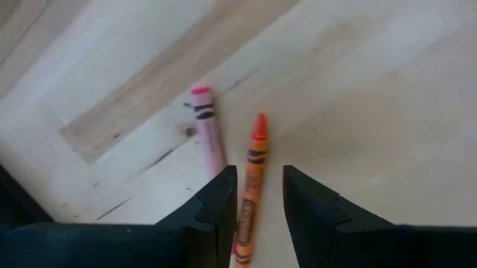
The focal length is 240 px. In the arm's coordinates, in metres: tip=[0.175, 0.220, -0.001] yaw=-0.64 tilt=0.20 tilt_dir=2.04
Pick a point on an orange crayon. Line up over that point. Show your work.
Orange crayon: pixel (253, 179)
Where the gripper would land: (263, 172)
Offset right in the image ~ -0.004 m
Offset up in the image ~ -0.003 m
Image right, in the arm's axes = (cos(yaw), sin(yaw)) = (cos(-0.64), sin(-0.64)) = (0.802, -0.597)
Image up, in the arm's axes = (-sin(yaw), cos(yaw)) = (0.597, 0.802)
Move = offset right * image right + offset up * image up = -0.004 * (0.802, -0.597) + (-0.003) * (0.597, 0.802) = (-0.005, 0.000) m
Target = tip + move = (0.175, 0.220) + (-0.005, 0.000) = (0.170, 0.220) m
Distance to move = sqrt((-0.005)**2 + 0.000**2) = 0.005 m
Lined up already (within 0.02 m)? 0.005 < 0.02, so yes
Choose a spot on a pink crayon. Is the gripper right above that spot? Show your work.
Pink crayon: pixel (207, 127)
Where the gripper would land: (263, 172)
Offset right in the image ~ -0.027 m
Offset up in the image ~ 0.021 m
Image right, in the arm's axes = (cos(yaw), sin(yaw)) = (cos(-0.64), sin(-0.64)) = (0.802, -0.597)
Image up, in the arm's axes = (-sin(yaw), cos(yaw)) = (0.597, 0.802)
Move = offset right * image right + offset up * image up = -0.027 * (0.802, -0.597) + 0.021 * (0.597, 0.802) = (-0.009, 0.033) m
Target = tip + move = (0.175, 0.220) + (-0.009, 0.033) = (0.166, 0.253) m
Distance to move = sqrt((-0.009)**2 + 0.033**2) = 0.034 m
Lined up (within 0.02 m)? 0.034 >= 0.02, so no
